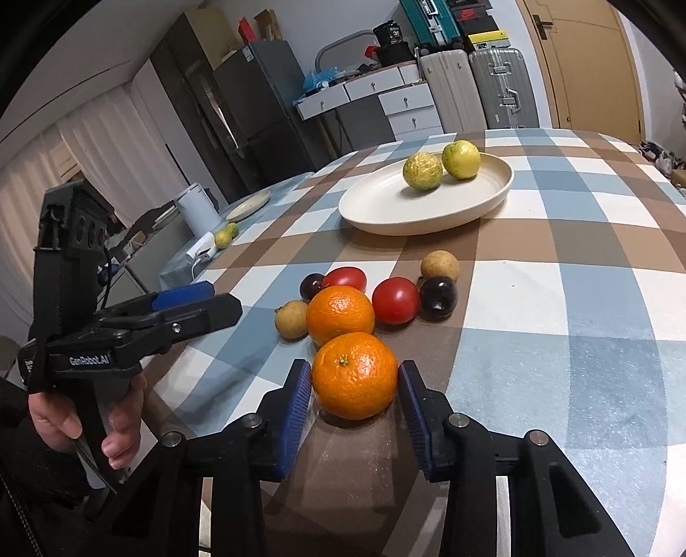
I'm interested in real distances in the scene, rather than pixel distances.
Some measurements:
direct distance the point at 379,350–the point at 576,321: 13.2 cm
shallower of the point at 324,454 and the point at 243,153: the point at 324,454
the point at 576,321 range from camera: 12.6 cm
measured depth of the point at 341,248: 30.7 cm
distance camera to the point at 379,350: 12.5 cm
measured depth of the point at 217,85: 213.6 cm
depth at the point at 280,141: 236.8 cm
